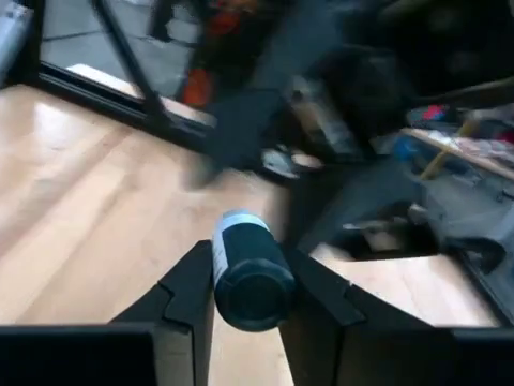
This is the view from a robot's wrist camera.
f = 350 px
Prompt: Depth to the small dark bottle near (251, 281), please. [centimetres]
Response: 7.8

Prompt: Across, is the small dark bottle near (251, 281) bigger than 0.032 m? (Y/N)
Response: N.

